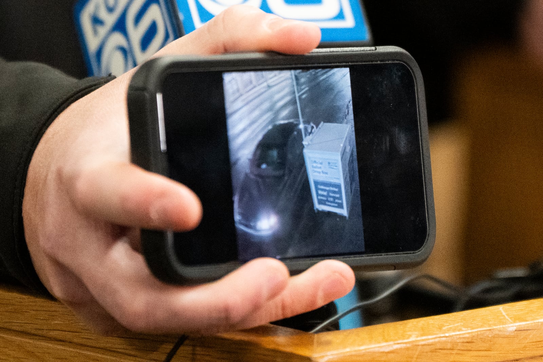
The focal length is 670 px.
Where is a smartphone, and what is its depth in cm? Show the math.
Pixel: (288, 159)
Endpoints: (132, 149), (429, 168)
Size in the image = sqrt((429 - 132)^2 + (168 - 149)^2) = 298 px
Real size: about 15.6 cm
Depth = focal length * real size / size in the image = 670 * 15.6 / 298 = 35.1 cm
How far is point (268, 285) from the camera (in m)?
0.299
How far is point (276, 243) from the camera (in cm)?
34.5
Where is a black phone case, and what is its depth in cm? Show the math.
Pixel: (249, 61)
Endpoints: (132, 144), (429, 159)
Size in the image = sqrt((429 - 132)^2 + (159 - 144)^2) = 297 px
Real size: about 14.6 cm
Depth = focal length * real size / size in the image = 670 * 14.6 / 297 = 32.9 cm
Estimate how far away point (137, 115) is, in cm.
31.4
